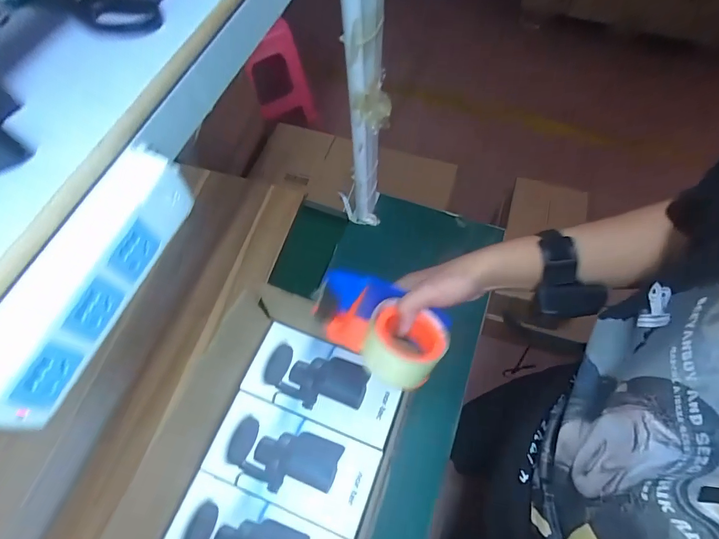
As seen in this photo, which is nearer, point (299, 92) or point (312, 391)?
point (312, 391)

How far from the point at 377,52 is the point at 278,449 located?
575mm

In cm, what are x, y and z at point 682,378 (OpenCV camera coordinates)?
(22.4, 7.6, 27.8)

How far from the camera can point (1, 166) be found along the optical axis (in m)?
0.23

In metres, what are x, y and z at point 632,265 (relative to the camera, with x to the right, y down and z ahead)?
(0.274, -0.004, 0.402)

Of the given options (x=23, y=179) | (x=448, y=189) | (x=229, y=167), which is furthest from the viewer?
(x=448, y=189)

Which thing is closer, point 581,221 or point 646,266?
point 646,266

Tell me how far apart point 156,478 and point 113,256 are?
1.422ft

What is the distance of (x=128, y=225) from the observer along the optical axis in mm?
247

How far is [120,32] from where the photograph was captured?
0.922 ft

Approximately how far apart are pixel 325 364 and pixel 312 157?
43.35 inches

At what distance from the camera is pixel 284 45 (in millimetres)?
1509

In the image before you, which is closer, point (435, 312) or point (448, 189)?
point (435, 312)

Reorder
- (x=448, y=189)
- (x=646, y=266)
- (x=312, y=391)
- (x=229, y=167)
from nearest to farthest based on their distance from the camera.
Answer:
(x=646, y=266) < (x=312, y=391) < (x=229, y=167) < (x=448, y=189)

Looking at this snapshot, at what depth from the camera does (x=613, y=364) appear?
0.38 metres

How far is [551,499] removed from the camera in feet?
1.34

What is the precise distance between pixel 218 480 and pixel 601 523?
1.521 feet

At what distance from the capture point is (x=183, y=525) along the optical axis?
0.53 meters

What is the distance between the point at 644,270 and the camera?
0.40 meters

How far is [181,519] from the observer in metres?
0.54

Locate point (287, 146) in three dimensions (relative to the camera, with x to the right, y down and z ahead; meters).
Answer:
(-0.271, -0.466, 1.514)

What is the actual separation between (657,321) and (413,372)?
8.52 inches

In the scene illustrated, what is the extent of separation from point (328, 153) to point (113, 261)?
4.451ft
